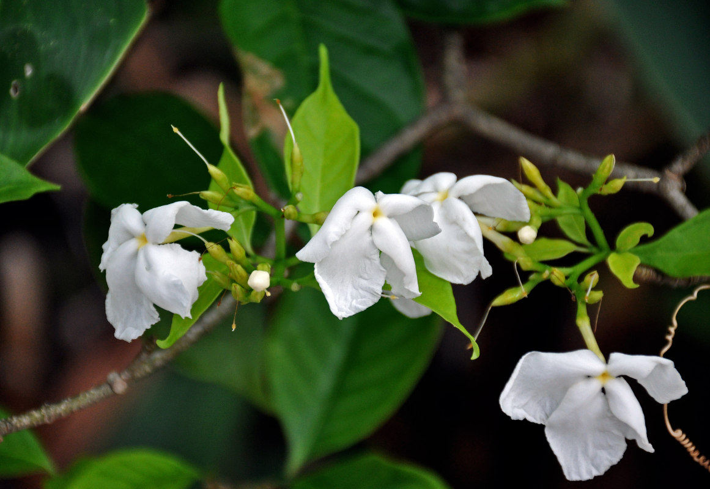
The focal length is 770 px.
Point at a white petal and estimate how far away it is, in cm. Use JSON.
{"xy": [351, 270], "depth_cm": 16.7}
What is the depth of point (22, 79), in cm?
20.2
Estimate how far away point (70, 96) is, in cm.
20.0
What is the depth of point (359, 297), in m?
0.165
